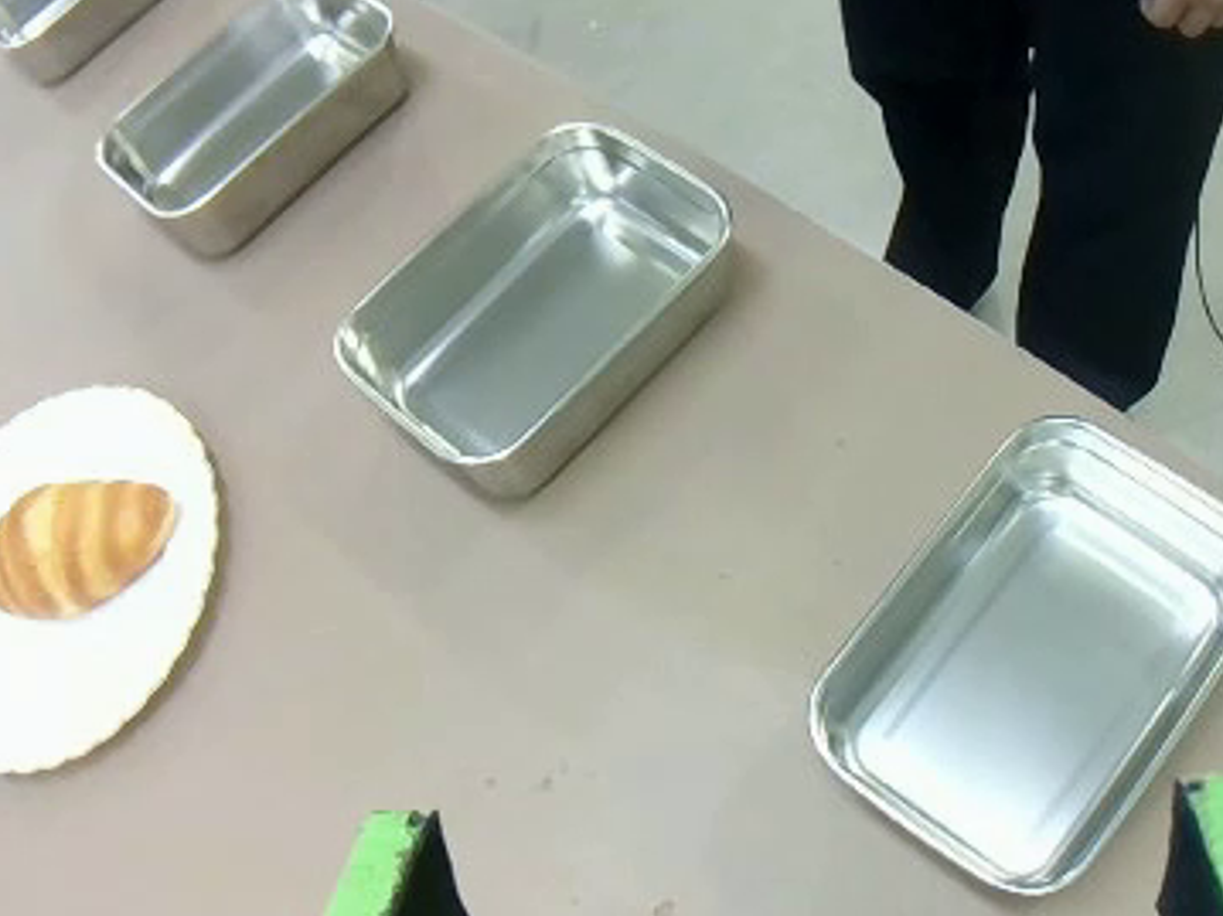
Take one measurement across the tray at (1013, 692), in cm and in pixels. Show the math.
True size ≈ 13.7 cm
Opposite edges: (914, 559), (1171, 743)
Size in pixels = sqrt((1171 - 914)^2 + (743 - 559)^2) = 316 px
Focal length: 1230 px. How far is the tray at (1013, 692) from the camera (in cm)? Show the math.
Distance from the camera = focal length * true size / size in pixels = 1230 * 13.7 / 316 = 53.3 cm
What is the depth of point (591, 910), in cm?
50.4
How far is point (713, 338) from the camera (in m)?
0.609
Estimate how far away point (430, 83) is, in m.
0.705
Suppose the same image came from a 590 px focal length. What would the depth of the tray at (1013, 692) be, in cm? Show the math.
Distance from the camera = focal length * true size / size in pixels = 590 * 13.7 / 316 = 25.6 cm
